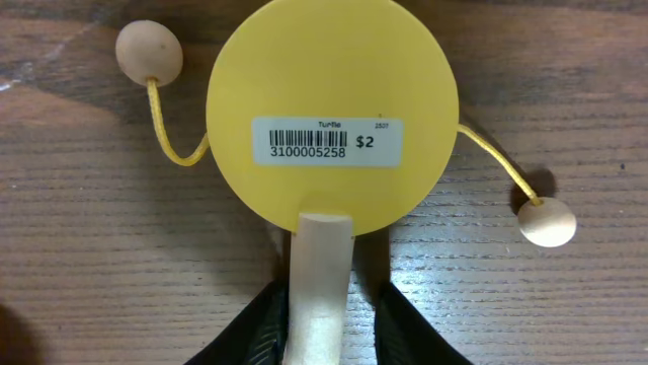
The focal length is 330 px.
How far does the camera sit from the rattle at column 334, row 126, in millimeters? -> ~63mm
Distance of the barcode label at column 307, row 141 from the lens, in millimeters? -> ~64mm
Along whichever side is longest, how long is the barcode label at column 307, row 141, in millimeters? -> ~29mm
